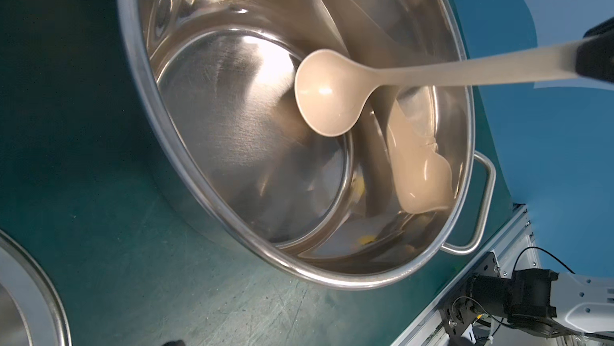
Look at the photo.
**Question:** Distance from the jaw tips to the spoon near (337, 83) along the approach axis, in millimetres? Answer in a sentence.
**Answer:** Depth-wise, along the approach, the spoon near (337, 83) lies in front of the fingers by 242 millimetres.

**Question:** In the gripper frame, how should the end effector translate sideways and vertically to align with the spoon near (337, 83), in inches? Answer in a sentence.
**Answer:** To center the spoon near (337, 83) on the tool axis, the gripper moves 0.8 inches right and 1.9 inches up.

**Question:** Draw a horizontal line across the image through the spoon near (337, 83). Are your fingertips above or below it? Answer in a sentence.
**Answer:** In the image, the fingertips are below the spoon near (337, 83).

